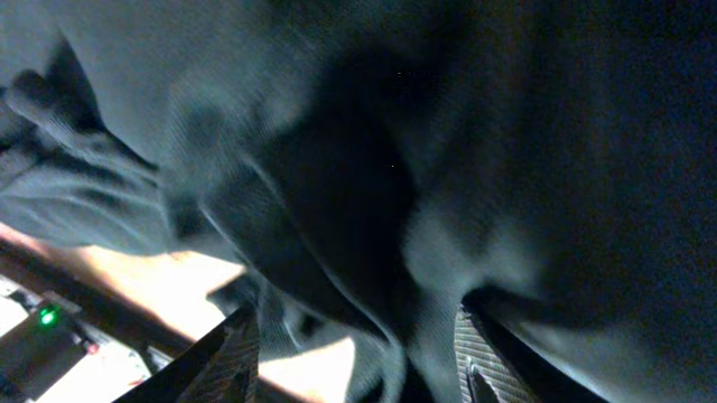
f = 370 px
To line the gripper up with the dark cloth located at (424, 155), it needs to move 1.9 centimeters to the right.
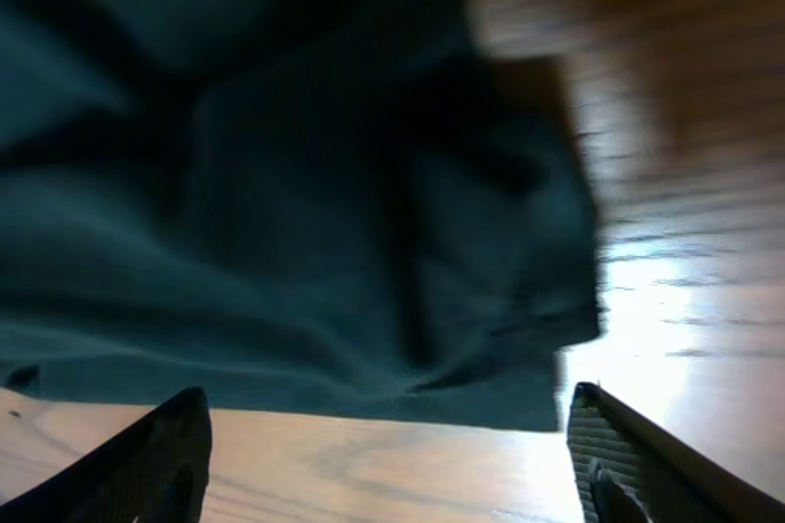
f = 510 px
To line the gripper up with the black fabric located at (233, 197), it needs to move 3.8 centimeters to the left.
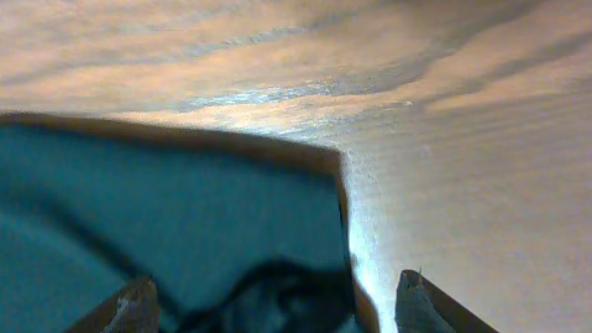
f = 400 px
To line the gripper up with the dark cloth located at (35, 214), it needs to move 14.2 centimeters to the left.
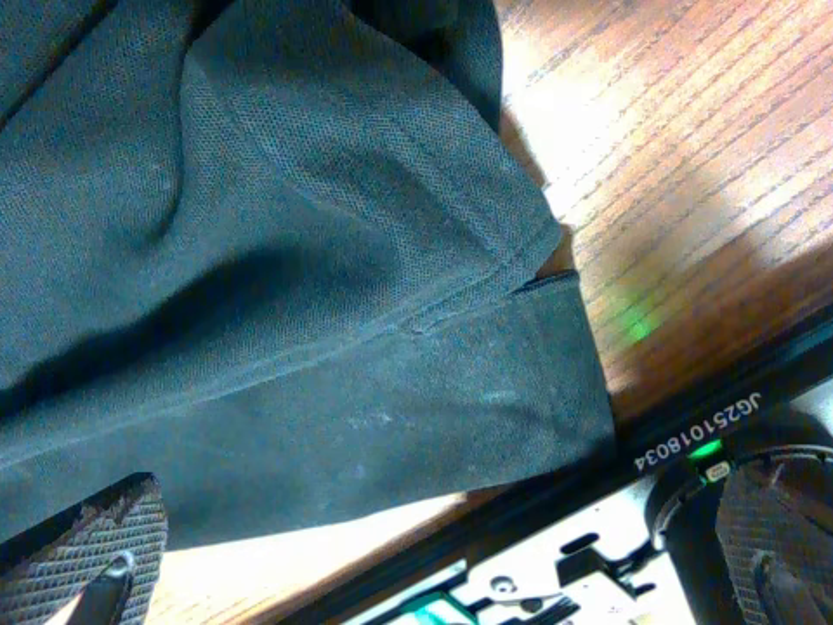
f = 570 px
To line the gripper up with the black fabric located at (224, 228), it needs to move 5.4 centimeters to the left.
